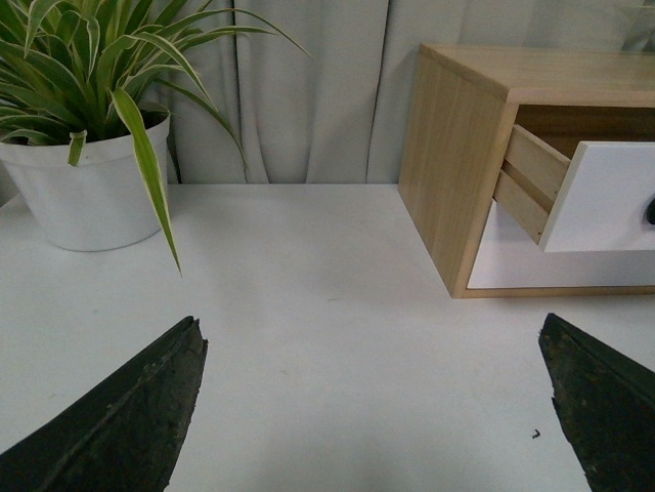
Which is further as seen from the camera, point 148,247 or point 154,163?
point 148,247

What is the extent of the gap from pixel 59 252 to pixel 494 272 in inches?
19.04

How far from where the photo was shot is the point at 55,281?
42.6 cm

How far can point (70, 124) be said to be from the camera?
0.390 meters

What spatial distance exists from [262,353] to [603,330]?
0.324 meters

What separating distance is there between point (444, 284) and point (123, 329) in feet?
1.067

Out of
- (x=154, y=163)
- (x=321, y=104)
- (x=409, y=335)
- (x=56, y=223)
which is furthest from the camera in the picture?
(x=321, y=104)

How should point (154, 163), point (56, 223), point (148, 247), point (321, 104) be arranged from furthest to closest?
point (321, 104) → point (148, 247) → point (56, 223) → point (154, 163)

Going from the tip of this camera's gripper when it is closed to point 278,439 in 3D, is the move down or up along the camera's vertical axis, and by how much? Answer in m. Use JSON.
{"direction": "down", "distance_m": 0.113}

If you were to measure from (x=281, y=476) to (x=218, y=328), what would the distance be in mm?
154

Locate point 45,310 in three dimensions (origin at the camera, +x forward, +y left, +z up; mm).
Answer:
(389, 271, -56)

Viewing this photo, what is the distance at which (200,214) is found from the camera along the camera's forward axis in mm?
560

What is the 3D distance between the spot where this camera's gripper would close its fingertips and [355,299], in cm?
32.0

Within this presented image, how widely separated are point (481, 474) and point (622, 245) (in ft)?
0.616

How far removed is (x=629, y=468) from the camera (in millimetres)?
73

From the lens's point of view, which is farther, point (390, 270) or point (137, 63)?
point (390, 270)

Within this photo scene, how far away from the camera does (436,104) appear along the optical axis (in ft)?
1.515

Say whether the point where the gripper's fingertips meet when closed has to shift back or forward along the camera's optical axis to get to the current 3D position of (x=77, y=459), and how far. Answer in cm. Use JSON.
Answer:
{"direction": "back", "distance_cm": 4.4}

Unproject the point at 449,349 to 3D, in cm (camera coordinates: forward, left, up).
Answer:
(36.5, -11.0, -8.7)

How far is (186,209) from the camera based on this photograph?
1.871ft

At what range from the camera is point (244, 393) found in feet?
1.040

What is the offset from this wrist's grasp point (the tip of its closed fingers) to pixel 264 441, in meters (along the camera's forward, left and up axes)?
(0.181, 0.054, -0.113)

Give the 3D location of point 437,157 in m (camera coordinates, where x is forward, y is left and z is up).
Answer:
(0.462, -0.125, 0.107)

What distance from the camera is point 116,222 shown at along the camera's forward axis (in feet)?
1.487

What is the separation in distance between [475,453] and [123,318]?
1.055 ft

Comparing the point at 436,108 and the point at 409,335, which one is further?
the point at 436,108

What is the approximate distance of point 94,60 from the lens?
0.329 metres
